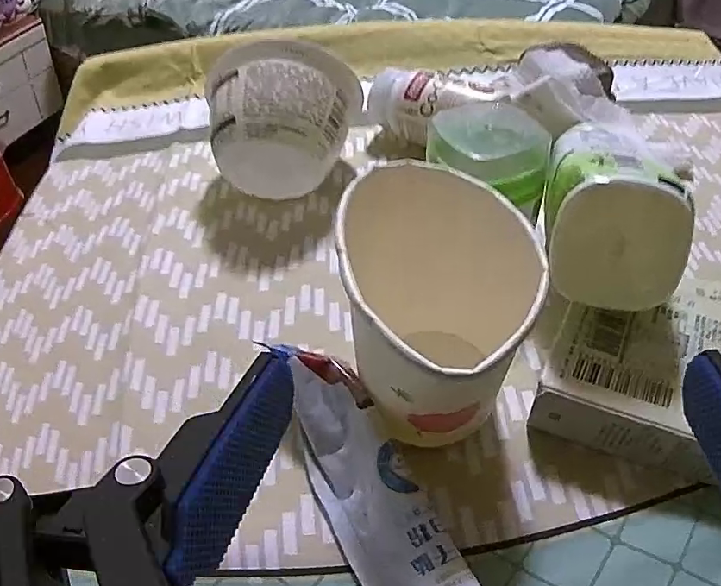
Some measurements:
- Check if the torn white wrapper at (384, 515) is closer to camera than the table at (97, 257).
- Yes.
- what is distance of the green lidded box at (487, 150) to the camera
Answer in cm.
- It's about 21.2 centimeters away.
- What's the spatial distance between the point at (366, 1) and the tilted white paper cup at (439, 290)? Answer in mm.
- About 1009 millimeters apart.
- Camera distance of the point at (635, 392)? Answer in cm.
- 17.0 centimeters or so.
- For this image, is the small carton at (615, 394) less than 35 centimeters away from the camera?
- Yes.
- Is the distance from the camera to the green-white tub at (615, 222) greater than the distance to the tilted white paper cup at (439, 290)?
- No.
